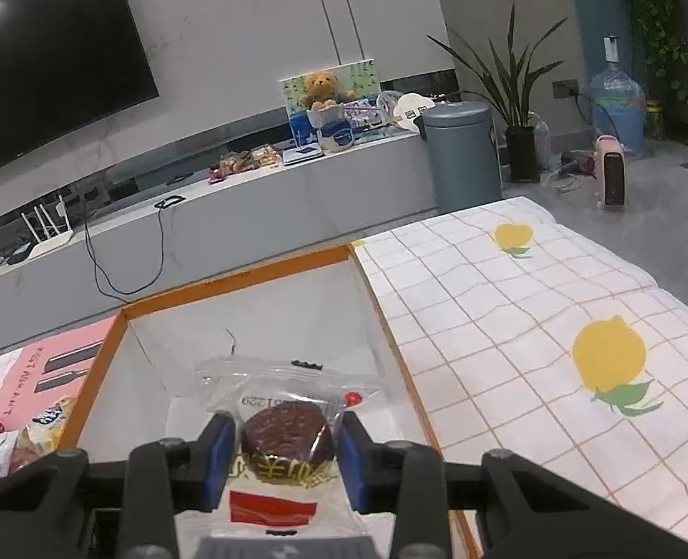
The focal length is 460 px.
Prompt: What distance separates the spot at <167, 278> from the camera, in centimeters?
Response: 163.8cm from the camera.

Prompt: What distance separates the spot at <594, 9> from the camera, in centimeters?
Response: 178.1cm from the camera.

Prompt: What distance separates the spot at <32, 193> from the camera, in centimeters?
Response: 161.0cm from the camera.

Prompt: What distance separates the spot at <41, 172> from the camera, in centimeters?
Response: 158.0cm from the camera.

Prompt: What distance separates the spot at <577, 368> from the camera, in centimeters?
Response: 35.4cm from the camera.

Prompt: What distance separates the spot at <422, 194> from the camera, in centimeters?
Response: 173.2cm from the camera.

